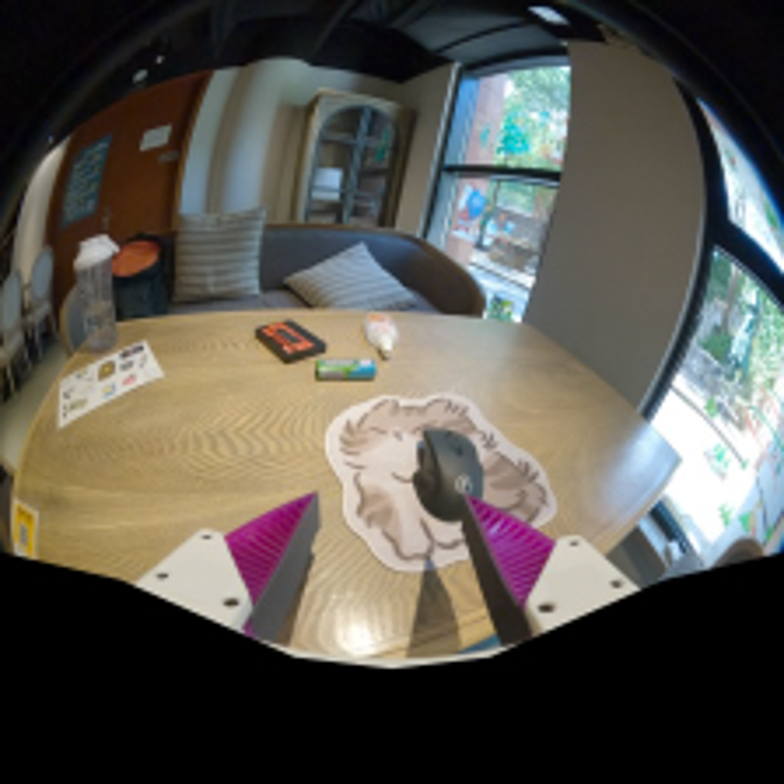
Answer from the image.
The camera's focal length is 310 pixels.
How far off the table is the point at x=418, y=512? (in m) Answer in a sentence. The point at x=418, y=512 is 0.000 meters above the table.
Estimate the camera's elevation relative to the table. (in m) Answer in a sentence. The lens's height over the table is 0.247 meters.
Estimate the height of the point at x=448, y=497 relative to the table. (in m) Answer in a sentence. Relative to the table, the height of the point at x=448, y=497 is 0.024 meters.
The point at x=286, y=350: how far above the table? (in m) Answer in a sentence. The point at x=286, y=350 is 0.015 meters above the table.
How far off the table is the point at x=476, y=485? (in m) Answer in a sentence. Measured up from the table, the point at x=476, y=485 is at 0.036 meters.
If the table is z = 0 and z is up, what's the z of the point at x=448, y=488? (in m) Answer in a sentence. Measured up from the table, the point at x=448, y=488 is at 0.031 meters.
